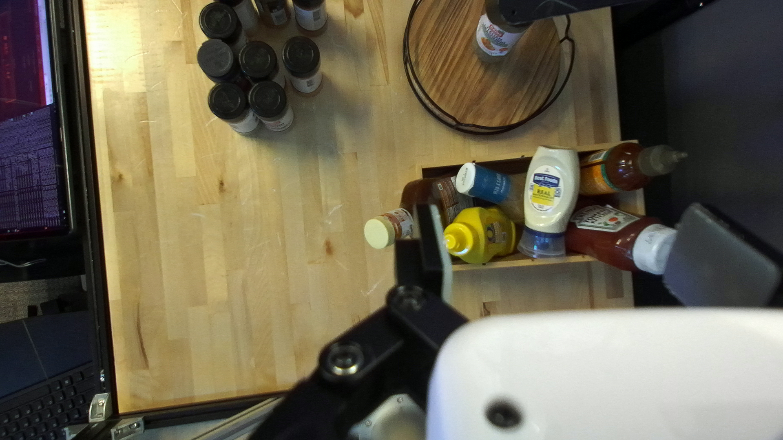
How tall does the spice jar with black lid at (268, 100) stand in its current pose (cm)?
about 11.0 centimeters
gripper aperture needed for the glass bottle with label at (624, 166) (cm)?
about 5.4 centimeters
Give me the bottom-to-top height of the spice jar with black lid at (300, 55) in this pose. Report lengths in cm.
about 11.0 centimeters
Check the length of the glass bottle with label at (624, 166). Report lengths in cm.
about 11.7 centimeters
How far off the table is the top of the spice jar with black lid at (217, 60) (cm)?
about 11.3 centimeters
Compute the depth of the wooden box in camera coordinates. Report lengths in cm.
about 56.1 centimeters
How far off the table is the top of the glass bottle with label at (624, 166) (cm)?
about 22.3 centimeters
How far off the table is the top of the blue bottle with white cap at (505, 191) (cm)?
about 10.6 centimeters
